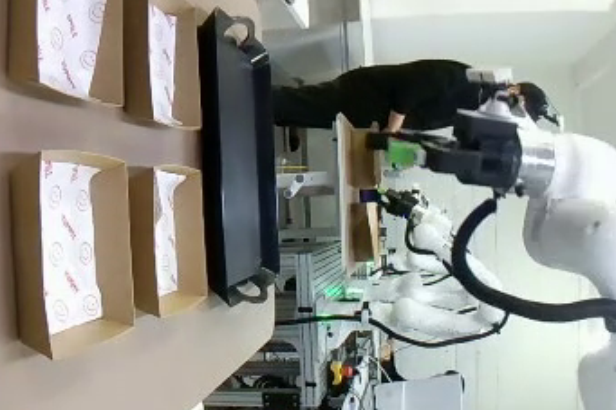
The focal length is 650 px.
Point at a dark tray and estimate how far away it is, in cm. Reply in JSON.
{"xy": [239, 83], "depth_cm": 94.1}
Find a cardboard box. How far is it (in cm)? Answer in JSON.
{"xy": [111, 183], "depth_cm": 53.4}
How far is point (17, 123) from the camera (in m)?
0.428
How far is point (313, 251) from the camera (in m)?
2.821
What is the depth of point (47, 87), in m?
0.447
